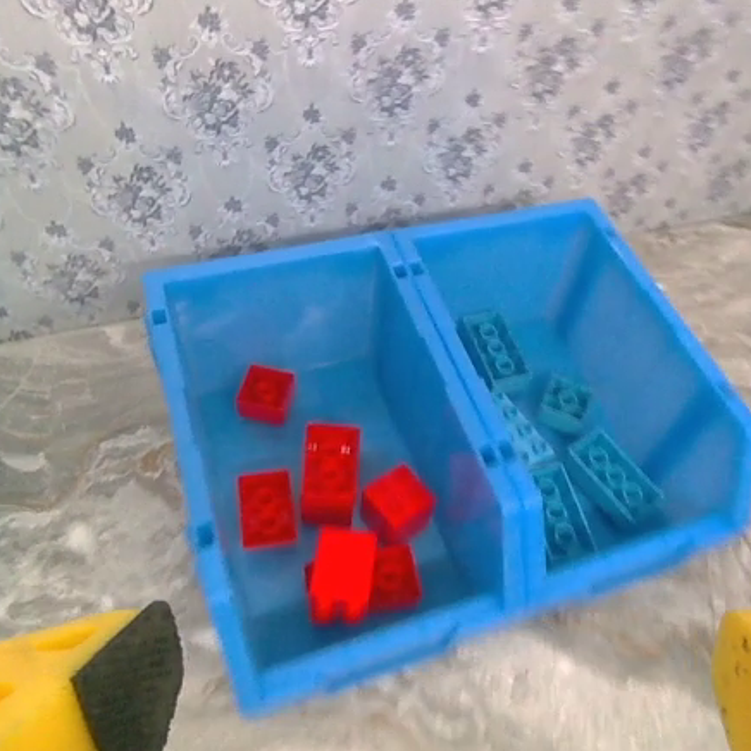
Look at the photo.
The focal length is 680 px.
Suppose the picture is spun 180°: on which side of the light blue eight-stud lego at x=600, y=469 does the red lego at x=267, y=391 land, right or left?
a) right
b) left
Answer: a)
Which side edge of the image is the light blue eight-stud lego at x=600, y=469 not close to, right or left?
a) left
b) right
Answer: a)
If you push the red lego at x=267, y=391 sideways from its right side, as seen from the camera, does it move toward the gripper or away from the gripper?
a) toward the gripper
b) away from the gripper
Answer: b)
